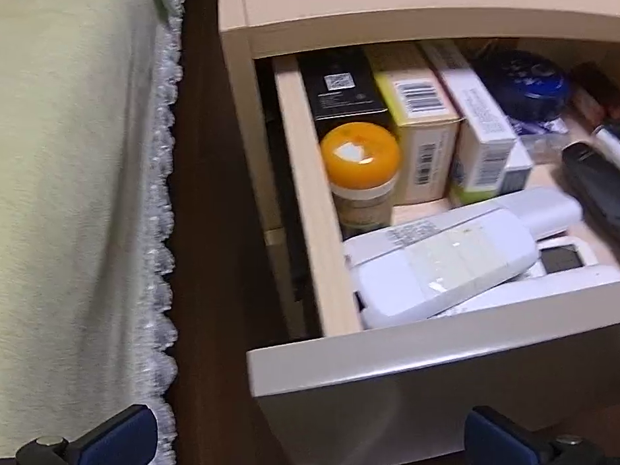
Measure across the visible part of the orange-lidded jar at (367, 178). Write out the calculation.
Physical size ≈ 6.3 cm
Edges: (352, 122), (380, 227)
Apparent size = √((380 − 352)² + (227 − 122)²) = 109 px
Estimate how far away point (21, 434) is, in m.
0.245
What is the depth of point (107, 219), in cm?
39.4
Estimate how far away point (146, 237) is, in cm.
53.6
